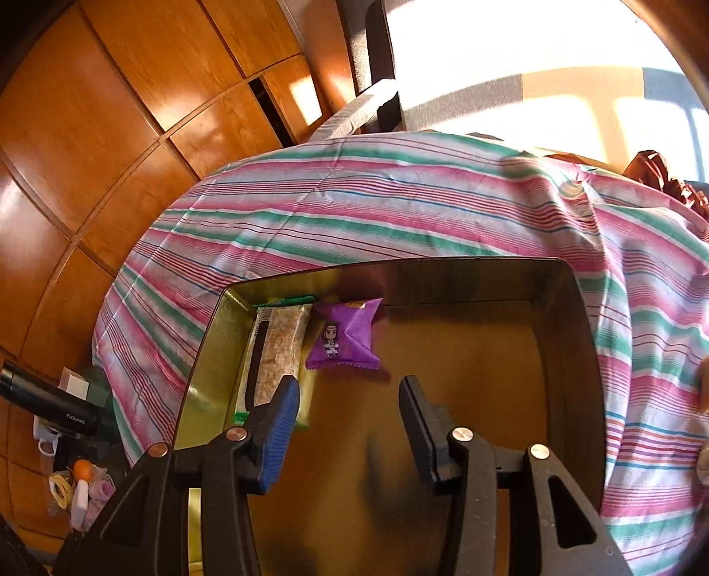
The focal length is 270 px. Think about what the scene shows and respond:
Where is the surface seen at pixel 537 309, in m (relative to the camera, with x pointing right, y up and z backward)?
(0.144, 0.000, -0.172)

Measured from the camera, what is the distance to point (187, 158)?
0.640m

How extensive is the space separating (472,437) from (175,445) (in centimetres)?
20.7

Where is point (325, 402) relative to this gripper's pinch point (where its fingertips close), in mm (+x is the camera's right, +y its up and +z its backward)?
(-19, -35, -70)

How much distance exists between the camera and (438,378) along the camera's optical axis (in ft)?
0.594

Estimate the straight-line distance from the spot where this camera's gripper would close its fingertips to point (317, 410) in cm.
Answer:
8.4

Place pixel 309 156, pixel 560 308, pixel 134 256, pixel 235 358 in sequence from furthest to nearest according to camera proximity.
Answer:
pixel 134 256 → pixel 309 156 → pixel 235 358 → pixel 560 308

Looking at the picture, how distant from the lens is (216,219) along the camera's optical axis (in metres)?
0.415

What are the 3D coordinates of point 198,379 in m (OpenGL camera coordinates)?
(-0.123, -0.057, -0.195)

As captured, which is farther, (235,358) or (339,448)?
(235,358)

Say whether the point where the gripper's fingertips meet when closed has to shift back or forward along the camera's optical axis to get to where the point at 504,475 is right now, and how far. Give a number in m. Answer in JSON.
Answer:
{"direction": "back", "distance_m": 0.072}

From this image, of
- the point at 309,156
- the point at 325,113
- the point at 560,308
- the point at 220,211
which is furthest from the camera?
the point at 325,113

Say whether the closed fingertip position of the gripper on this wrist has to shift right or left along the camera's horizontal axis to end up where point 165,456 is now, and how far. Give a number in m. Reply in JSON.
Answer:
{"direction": "left", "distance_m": 0.056}

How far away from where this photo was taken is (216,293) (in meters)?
0.311

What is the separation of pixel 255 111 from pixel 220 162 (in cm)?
25.3

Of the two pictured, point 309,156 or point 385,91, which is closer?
point 309,156

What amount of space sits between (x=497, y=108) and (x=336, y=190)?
61.9cm

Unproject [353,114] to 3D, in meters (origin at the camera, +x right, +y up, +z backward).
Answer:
(0.011, 0.455, -0.518)

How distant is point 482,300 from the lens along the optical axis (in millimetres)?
193

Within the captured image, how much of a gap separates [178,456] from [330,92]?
1.406 meters

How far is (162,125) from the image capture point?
518 millimetres

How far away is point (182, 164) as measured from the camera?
633 mm

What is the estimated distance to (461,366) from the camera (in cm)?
17.9

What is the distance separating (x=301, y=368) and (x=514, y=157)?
13.63 inches

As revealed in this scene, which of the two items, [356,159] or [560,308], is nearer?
[560,308]

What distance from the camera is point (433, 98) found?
60.0cm

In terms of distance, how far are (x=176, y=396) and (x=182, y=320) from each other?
0.106 metres
